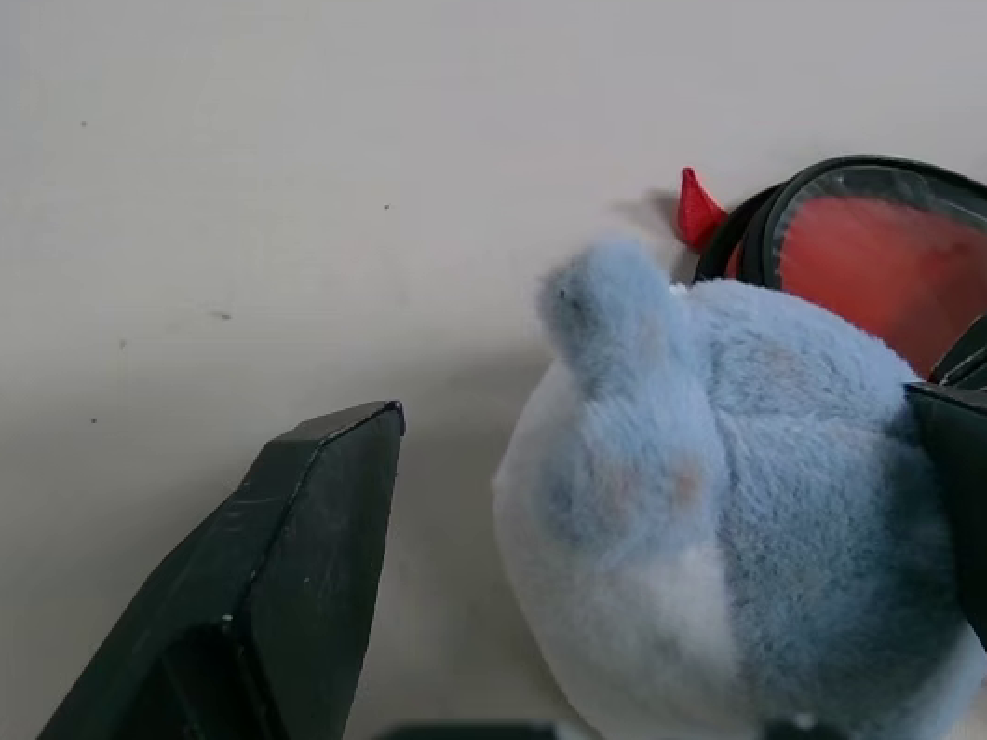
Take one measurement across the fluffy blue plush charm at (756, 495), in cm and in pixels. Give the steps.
True size ≈ 5.6 cm
Edge pixels: (505, 559), (924, 454)
Apparent size = sqrt((924 - 505)^2 + (559 - 454)^2) = 432 px
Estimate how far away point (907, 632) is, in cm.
8.7
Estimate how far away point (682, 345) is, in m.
0.088
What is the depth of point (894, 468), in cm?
9.3
